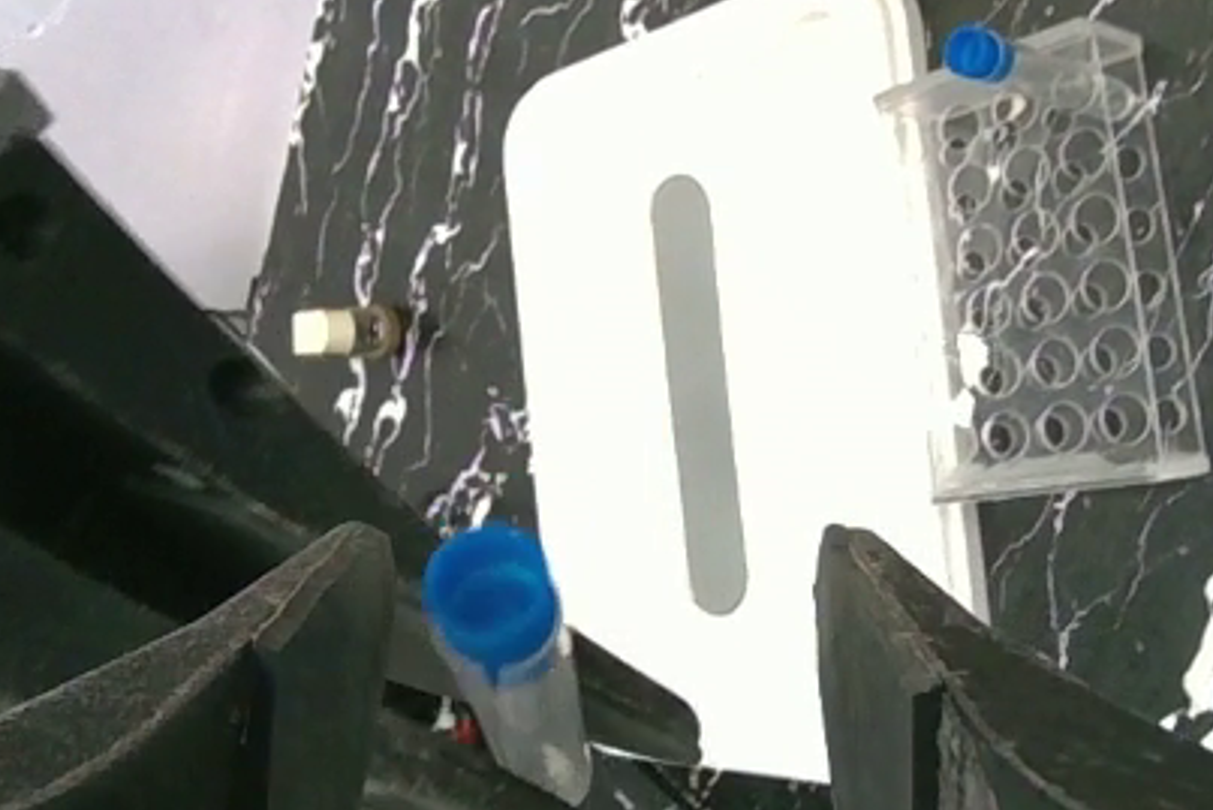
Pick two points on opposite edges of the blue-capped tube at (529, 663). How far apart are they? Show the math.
Real span ≈ 1.2 cm
Edges: (462, 685), (571, 651)
Span in pixels = √((571 - 462)² + (685 - 651)²) = 114 px
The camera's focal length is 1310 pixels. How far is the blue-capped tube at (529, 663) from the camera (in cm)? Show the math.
Distance = focal length × real span / span in pixels = 1310 × 1.2 / 114 = 13.8 cm
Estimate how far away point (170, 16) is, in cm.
72.8
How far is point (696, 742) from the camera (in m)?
0.185
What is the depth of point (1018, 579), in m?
0.426
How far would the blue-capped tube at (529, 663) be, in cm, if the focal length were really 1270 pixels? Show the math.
Distance = focal length × real span / span in pixels = 1270 × 1.2 / 114 = 13.4 cm
